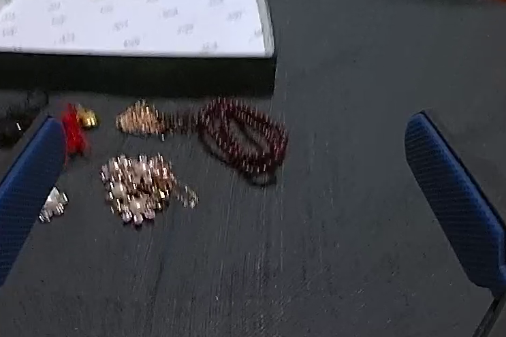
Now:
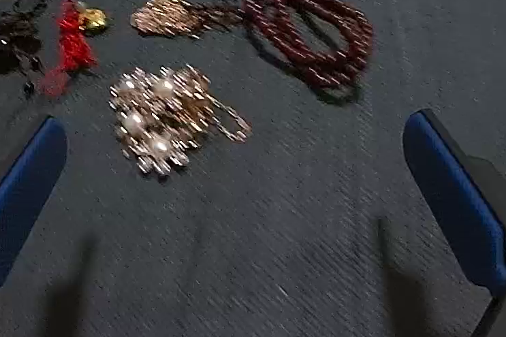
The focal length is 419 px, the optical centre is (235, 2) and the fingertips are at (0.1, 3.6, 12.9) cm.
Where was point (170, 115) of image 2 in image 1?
[144, 187]
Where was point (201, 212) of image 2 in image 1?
[163, 249]
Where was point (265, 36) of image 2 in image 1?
[212, 139]
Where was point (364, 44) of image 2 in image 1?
[280, 148]
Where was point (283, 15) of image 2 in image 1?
[226, 125]
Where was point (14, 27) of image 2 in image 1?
[24, 117]
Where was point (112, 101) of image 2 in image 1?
[103, 175]
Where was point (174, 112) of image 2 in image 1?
[147, 185]
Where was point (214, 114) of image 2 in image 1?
[174, 189]
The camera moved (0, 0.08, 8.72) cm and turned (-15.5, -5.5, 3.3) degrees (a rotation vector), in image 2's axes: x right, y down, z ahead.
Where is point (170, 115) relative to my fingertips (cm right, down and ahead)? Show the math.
Match in image 1: (144, 187)
Lens distortion: too large to triangulate
Estimated depth ≈ 16.6 cm
Right of the camera ≈ -2.7 cm
Down from the camera ≈ 4.6 cm
Offset = (right, down, depth) - fingertips = (-2.7, 4.6, 16.6) - (0.1, 3.6, 12.9) = (-2.8, 1.0, 3.7) cm
Between the fingers? no
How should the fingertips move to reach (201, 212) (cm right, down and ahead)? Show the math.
Match in image 1: (163, 249)
Lens distortion: too large to triangulate
Estimated depth ≈ 13.8 cm
Right of the camera ≈ -1.3 cm
Down from the camera ≈ 7.6 cm
Offset = (right, down, depth) - fingertips = (-1.3, 7.6, 13.8) - (0.1, 3.6, 12.9) = (-1.4, 4.0, 0.9) cm
Between the fingers? no
